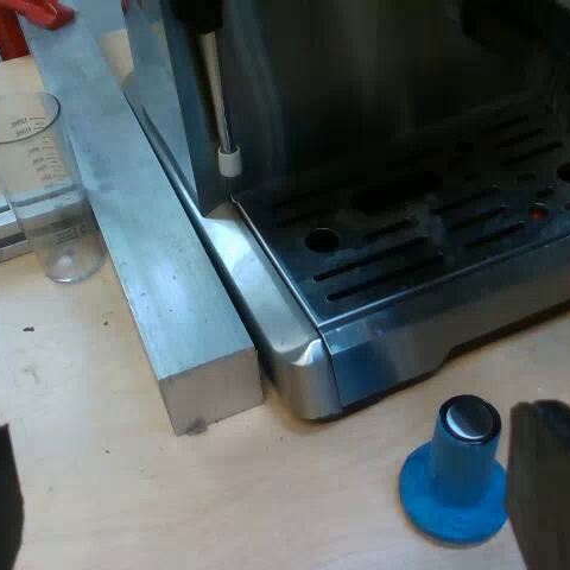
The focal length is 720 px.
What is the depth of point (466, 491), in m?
0.313
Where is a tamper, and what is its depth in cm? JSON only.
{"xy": [454, 475], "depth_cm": 30.7}
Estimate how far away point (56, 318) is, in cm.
45.4
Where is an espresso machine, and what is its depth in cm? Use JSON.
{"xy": [387, 71], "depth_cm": 40.6}
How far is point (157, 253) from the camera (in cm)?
40.8
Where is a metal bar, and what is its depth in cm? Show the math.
Location: (151, 273)
Edges: (99, 226), (177, 197)
Size in the image = sqrt((177 - 99)^2 + (226 - 197)^2) = 83 px
Actual size ≈ 5.0 cm
Distance = focal length * actual size / size in the image = 720 * 5.0 / 83 = 43.4 cm
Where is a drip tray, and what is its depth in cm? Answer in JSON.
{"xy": [377, 339], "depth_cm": 34.9}
